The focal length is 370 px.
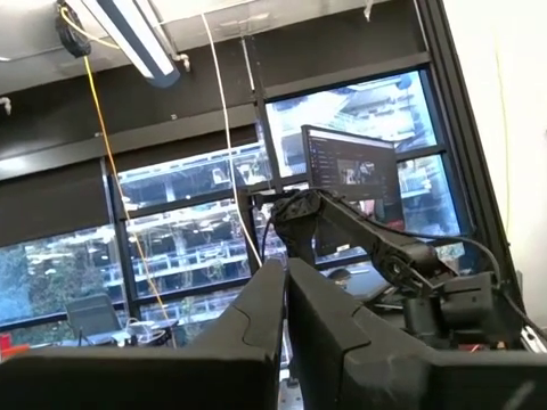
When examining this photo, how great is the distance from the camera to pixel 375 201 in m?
1.32

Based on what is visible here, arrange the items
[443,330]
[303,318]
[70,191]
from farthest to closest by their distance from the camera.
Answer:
[70,191], [443,330], [303,318]

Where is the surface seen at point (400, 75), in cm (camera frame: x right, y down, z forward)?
(115.9, -118.7, 347.7)

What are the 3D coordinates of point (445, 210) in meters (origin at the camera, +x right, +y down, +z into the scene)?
(1.551, 0.048, 3.460)

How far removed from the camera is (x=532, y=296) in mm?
3182

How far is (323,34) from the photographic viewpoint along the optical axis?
3.32m

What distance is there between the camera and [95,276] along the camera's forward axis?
3.20 metres

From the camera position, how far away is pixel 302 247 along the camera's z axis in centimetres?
69.8

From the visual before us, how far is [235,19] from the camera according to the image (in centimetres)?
306.0

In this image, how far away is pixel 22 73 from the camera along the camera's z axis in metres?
2.98

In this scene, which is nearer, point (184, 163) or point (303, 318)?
point (303, 318)

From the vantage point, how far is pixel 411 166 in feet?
11.42

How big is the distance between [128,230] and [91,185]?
527 millimetres

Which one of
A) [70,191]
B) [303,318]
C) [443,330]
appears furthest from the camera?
[70,191]

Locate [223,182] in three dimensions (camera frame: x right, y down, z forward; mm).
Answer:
(-449, -198, 3286)

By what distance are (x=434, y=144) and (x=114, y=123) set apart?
2914 millimetres

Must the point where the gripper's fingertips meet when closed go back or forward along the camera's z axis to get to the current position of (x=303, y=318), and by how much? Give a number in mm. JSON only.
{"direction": "back", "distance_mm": 28}

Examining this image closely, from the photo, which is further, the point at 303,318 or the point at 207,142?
the point at 207,142

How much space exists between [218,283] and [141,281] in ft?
2.25

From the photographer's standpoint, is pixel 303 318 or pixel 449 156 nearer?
pixel 303 318

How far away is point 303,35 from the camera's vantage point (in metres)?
3.32

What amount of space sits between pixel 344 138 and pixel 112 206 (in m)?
2.63

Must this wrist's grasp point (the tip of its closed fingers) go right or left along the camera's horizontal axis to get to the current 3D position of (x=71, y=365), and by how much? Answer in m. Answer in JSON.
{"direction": "left", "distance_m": 0.021}

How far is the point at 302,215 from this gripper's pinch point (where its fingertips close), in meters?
0.57

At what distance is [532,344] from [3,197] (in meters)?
3.86

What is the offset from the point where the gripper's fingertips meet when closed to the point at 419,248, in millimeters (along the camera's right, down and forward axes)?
(200, 41, 417)

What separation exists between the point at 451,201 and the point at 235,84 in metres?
2.23
